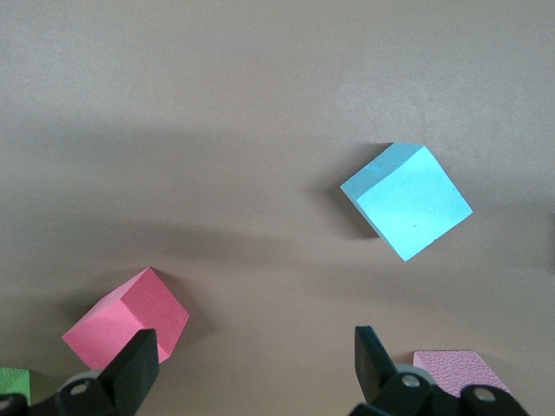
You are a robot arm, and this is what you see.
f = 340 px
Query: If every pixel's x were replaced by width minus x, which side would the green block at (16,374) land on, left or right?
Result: right
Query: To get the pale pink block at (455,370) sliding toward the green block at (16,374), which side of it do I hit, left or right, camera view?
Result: right
